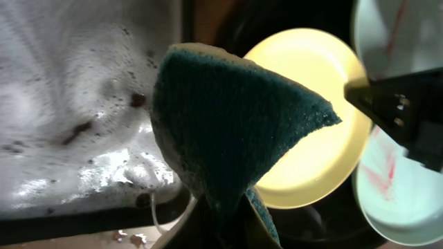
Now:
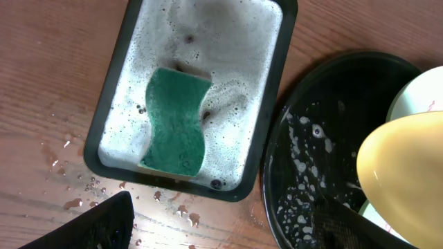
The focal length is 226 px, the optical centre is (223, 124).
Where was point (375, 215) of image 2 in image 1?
[367, 174]
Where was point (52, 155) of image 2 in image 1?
out of view
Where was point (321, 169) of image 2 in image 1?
hidden
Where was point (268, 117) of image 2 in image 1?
hidden
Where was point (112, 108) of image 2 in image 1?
out of view
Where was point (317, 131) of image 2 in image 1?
hidden
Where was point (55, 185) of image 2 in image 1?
out of view
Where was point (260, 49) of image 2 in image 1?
out of view
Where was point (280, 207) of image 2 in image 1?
hidden
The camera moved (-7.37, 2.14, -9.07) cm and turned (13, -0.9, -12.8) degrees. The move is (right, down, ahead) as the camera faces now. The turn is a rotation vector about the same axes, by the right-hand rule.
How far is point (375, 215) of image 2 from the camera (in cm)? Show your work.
Match in image 1: (367, 174)
Lens distortion: small
Corrected for the turn = (367, 174) rotated by (-13, 0.9, 12.8) degrees = (364, 268)
Disparity in y = 268 - 215 = 53 px
Pixels from centre = 268 - 124 = 144 px
Depth = (focal length · move down - pixels from centre · move ahead) / disparity = (226 · 2.14 - 144 · (-9.07)) / 53 = (483.64 - (-1306.08)) / 53 = 1789.72 / 53 = 33.8 cm
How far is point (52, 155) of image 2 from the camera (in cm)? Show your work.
Match in image 1: out of view, so can't triangulate
Estimated depth ≈ 25.0 cm
